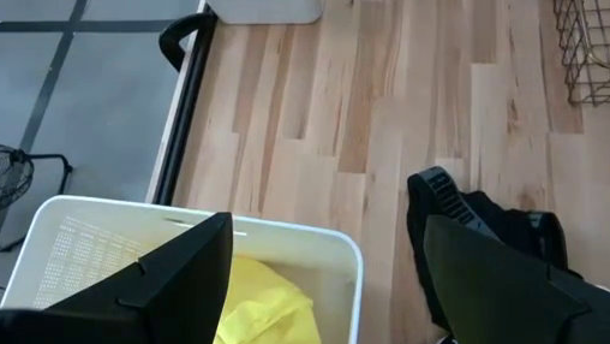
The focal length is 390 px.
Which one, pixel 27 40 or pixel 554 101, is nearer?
pixel 554 101

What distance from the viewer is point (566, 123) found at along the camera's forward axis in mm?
504

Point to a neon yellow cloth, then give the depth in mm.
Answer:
(264, 314), 385 mm

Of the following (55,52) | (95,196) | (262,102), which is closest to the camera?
(262,102)

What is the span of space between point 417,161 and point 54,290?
43.9 cm

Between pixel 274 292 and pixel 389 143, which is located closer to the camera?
pixel 274 292

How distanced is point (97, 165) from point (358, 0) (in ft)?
4.71

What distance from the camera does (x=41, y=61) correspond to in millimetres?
1937

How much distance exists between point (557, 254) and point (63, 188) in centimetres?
180.3

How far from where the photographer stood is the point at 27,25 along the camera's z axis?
2049 mm

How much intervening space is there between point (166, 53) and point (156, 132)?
3.486ft

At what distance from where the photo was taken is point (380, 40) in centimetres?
59.7

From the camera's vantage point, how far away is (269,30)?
0.64 m

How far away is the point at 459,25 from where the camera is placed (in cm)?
57.9

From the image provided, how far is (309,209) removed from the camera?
1.733 feet

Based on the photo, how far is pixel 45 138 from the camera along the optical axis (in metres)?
1.76

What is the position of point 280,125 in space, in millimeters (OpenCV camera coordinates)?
(-37, -69, 579)

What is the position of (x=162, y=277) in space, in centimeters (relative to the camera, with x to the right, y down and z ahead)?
(-2.6, 1.9, 6.9)
